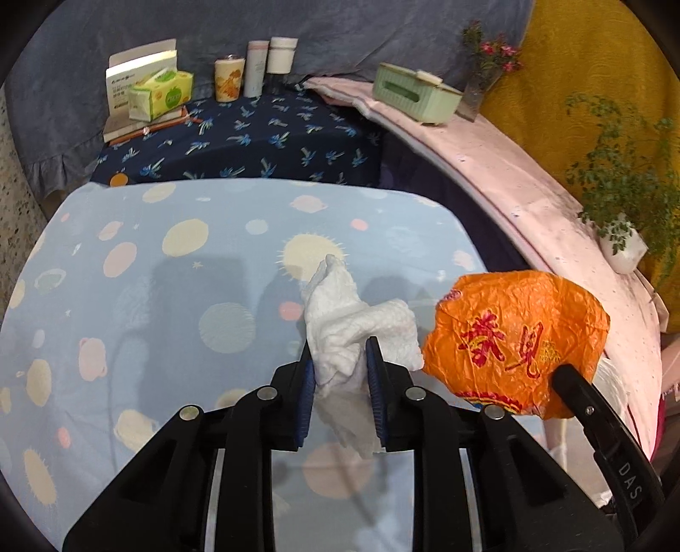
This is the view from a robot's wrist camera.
front-most of the spot at column 392, row 207, the spot at column 522, row 105: The spot at column 392, row 207.
closer one (the spot at column 327, row 177, the spot at column 415, row 120): The spot at column 415, row 120.
farther object (the spot at column 355, row 288 | the spot at column 173, row 150): The spot at column 173, row 150.
the spot at column 338, row 90 depth value: 59.5 cm.
the spot at column 415, row 120 to the spot at column 173, row 150 straight line: 52.4 cm.
